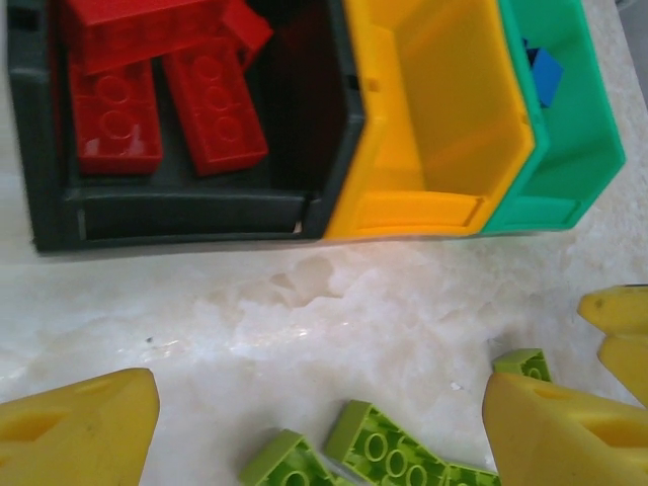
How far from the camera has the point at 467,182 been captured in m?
0.258

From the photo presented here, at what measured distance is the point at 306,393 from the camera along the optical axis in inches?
8.32

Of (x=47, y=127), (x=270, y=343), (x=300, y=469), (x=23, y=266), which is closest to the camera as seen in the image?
(x=47, y=127)

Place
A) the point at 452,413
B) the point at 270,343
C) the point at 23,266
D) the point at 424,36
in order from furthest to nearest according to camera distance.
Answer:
1. the point at 424,36
2. the point at 452,413
3. the point at 270,343
4. the point at 23,266

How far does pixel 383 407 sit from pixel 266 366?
7.9 cm

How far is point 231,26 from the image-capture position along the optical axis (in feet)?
0.637

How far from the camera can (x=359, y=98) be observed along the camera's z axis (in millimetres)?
165

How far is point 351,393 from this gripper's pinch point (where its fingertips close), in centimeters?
14.1

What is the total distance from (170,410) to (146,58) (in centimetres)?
15.7

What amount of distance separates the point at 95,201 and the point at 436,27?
0.805 ft

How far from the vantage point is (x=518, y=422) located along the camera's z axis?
3.13 inches

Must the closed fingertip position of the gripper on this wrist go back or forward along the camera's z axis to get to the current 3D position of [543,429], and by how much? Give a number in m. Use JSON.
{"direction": "back", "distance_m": 0.022}

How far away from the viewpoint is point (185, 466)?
0.175 metres

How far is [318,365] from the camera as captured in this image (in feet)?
0.716

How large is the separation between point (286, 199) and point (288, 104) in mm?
57

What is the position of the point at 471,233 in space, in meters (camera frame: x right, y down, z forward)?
(0.100, -0.009, 0.258)

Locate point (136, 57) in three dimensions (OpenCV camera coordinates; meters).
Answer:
(-0.078, -0.081, 0.170)

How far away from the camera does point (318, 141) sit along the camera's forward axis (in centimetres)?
18.3

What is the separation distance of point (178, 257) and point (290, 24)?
0.128 metres

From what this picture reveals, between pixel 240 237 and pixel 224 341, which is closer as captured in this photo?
pixel 240 237

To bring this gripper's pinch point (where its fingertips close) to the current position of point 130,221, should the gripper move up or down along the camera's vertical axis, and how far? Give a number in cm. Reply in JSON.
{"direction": "up", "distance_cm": 4.4}

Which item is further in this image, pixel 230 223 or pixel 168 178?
pixel 168 178

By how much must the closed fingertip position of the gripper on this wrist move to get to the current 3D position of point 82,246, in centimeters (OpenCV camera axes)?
(-8.7, -3.4, 5.1)

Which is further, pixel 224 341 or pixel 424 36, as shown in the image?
pixel 424 36

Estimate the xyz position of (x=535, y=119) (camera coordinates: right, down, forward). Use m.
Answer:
(0.128, -0.074, 0.232)

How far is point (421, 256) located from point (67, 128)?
0.215 metres

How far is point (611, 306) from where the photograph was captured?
27.0cm
